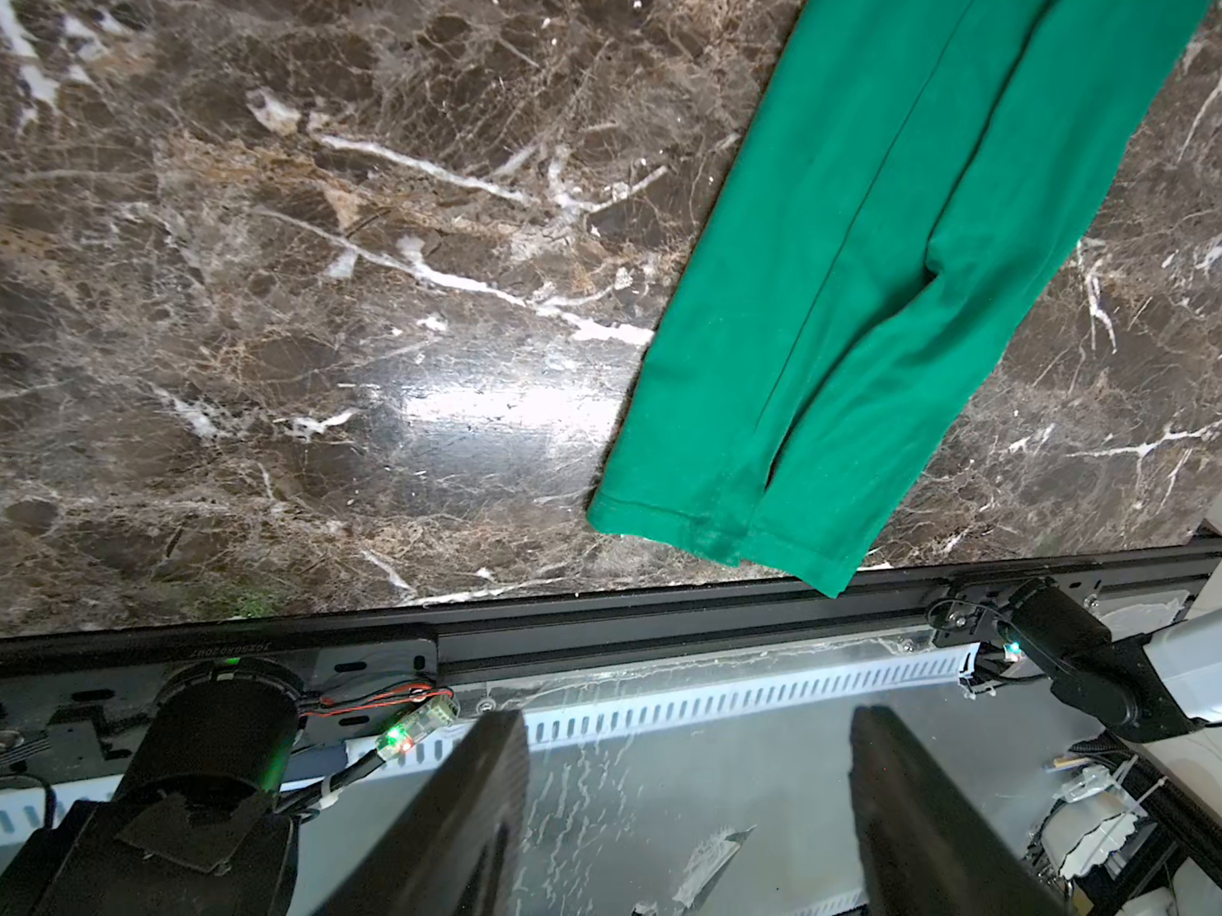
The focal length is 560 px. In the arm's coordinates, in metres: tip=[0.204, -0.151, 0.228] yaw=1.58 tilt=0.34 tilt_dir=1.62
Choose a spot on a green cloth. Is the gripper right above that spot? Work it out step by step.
Green cloth: pixel (979, 58)
Going straight down, the gripper lands at: (539, 336)
Offset right in the picture ≈ 0.246 m
Offset up in the picture ≈ 0.120 m
Picture right, in the arm's axes = (cos(yaw), sin(yaw)) = (cos(1.58), sin(1.58)) = (-0.009, 1.000)
Picture up, in the arm's axes = (-sin(yaw), cos(yaw)) = (-1.000, -0.009)
Move = offset right * picture right + offset up * picture up = 0.246 * (-0.009, 1.000) + 0.120 * (-1.000, -0.009) = (-0.122, 0.245) m
Target = tip + move = (0.204, -0.151) + (-0.122, 0.245) = (0.082, 0.094) m
Distance to move = sqrt((-0.122)^2 + 0.245^2) = 0.274 m
Lined up (within 0.02 m)? 0.274 >= 0.02, so no
